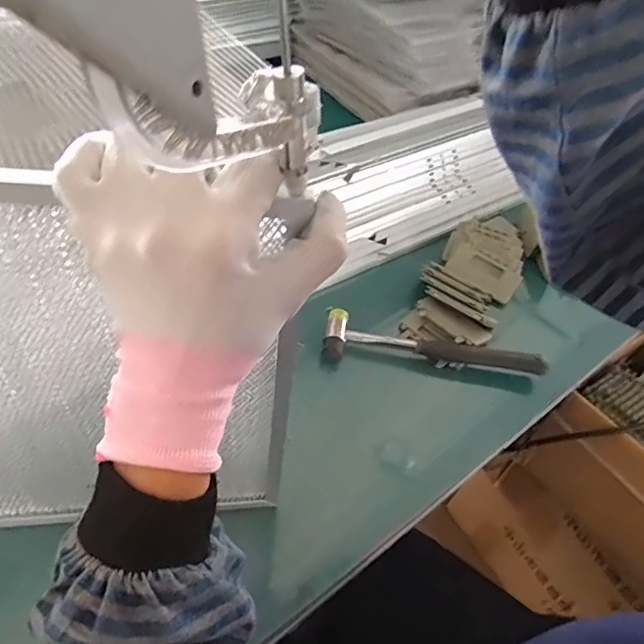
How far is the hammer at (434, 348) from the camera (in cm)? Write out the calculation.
Edges: (322, 343), (542, 357)
Actual size parallel to the image plane ~ 24.0 cm
Apparent size = sqrt((542 - 322)**2 + (357 - 343)**2) = 220 px
Focal length ~ 530 px
Depth = focal length * actual size / apparent size = 530 * 24.0 / 220 = 57.8 cm
